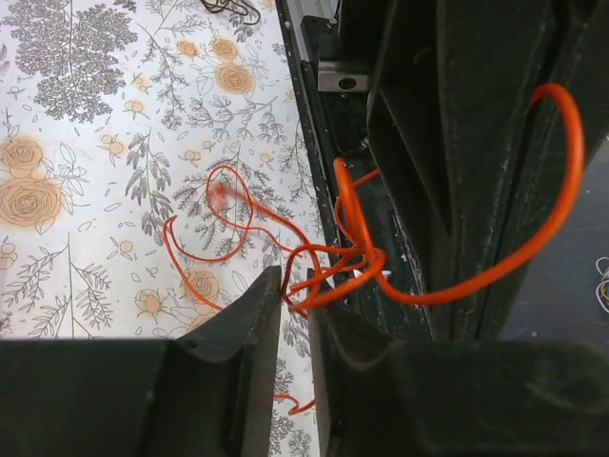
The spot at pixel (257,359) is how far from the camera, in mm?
68 millimeters
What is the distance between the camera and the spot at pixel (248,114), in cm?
37.1 centimeters
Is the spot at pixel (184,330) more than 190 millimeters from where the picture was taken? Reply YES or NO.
YES
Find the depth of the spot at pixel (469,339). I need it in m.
0.095 meters
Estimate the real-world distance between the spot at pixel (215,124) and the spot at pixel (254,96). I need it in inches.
2.3 inches
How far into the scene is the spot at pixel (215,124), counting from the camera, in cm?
35.4 centimeters
